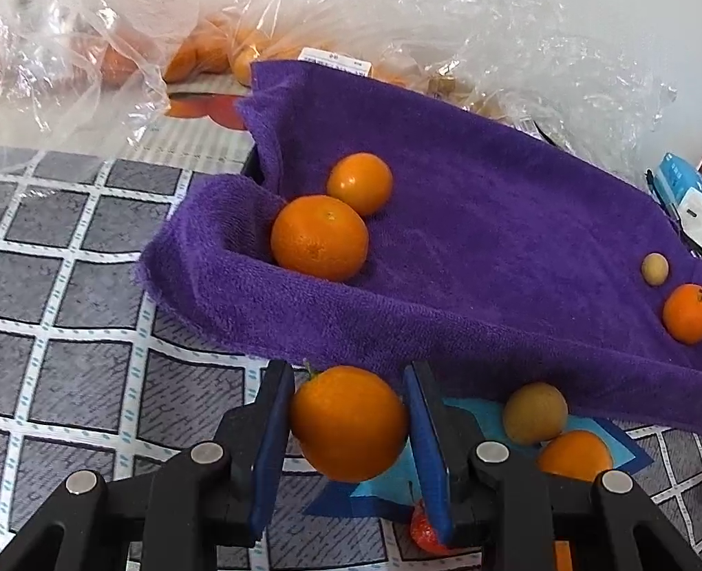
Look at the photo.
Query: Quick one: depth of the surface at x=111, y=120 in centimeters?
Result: About 18.7 cm
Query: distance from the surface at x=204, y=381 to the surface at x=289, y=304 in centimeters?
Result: About 4.2 cm
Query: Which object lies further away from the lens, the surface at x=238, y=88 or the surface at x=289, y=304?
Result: The surface at x=238, y=88
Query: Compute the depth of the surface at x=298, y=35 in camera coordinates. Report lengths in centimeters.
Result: About 29.5 cm
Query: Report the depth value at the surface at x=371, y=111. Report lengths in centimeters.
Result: About 27.5 cm
